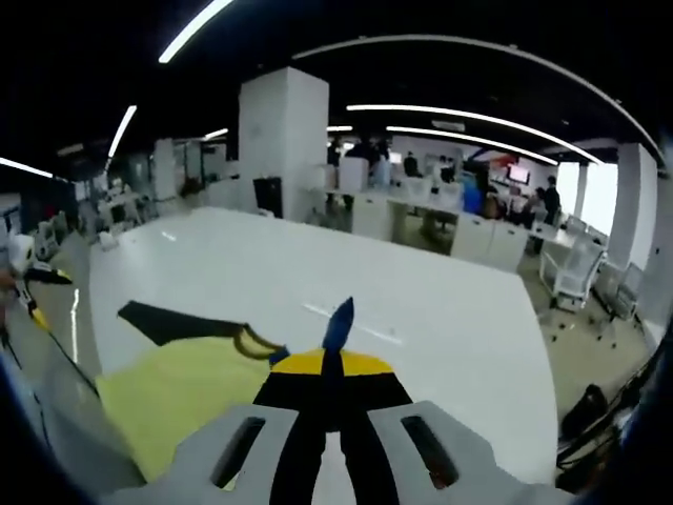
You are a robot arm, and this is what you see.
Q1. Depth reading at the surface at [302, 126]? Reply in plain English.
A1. Roughly 2.78m.

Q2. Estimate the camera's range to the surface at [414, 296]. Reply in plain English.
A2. 0.66m, roughly.

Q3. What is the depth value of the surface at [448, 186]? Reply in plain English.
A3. Depth: 2.03m.

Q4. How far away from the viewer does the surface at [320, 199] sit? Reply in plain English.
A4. It's about 3.49m away.

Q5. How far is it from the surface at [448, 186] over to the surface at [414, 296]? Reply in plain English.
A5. It's about 1.86m.

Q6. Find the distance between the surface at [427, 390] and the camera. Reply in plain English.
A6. It's 0.35m away.

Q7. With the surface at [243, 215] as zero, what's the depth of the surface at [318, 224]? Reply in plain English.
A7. Around 1.51m deeper.

